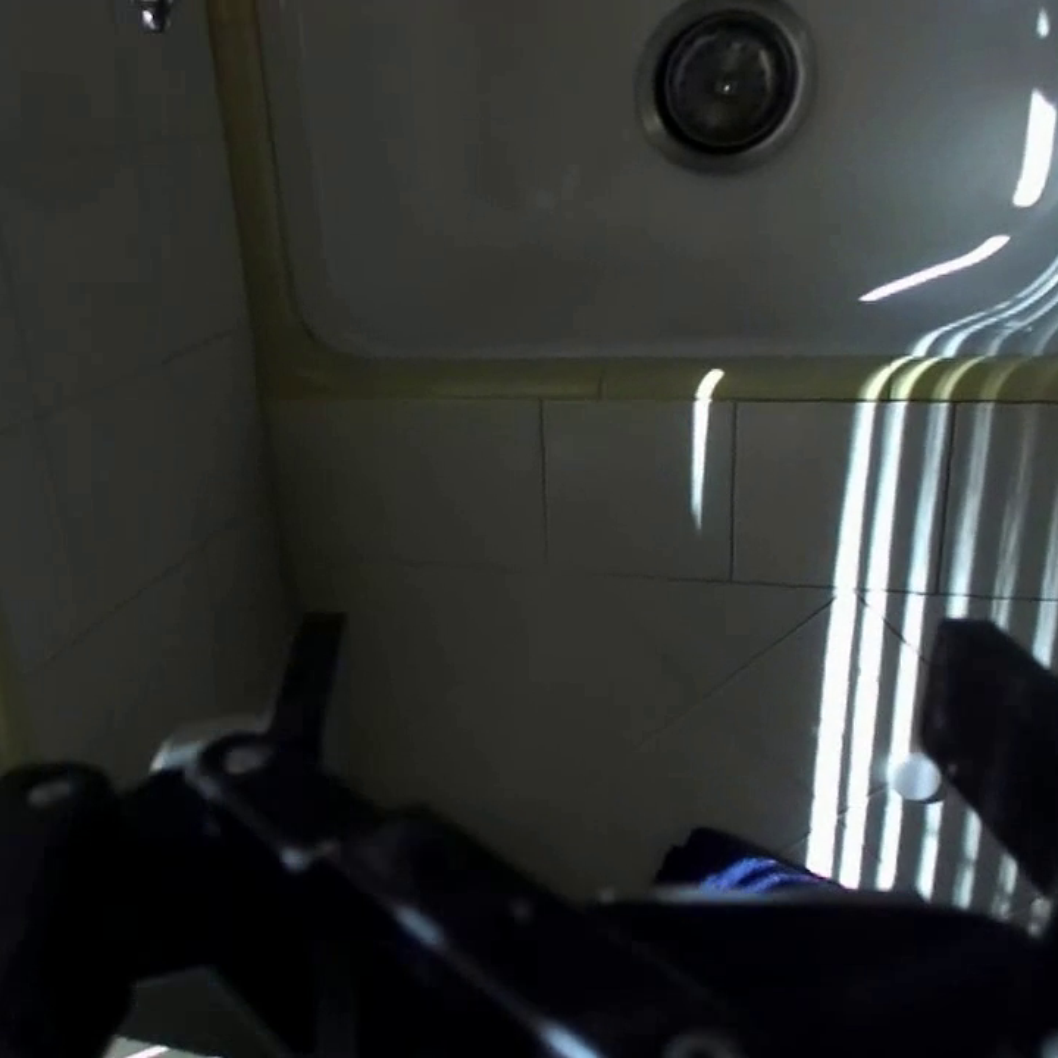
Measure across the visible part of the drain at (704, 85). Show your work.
True span ~ 10.3 cm
Edges: (638, 85), (804, 85)
Span in the image = 804 - 638 = 166 px
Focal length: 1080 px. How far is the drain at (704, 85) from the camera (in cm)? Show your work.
Depth = focal length * true span / span in the image = 1080 * 10.3 / 166 = 67.0 cm
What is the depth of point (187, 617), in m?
0.610
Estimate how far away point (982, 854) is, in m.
0.630
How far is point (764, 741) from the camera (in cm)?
64.9
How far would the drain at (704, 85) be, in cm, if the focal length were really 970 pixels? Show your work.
Depth = focal length * true span / span in the image = 970 * 10.3 / 166 = 60.2 cm
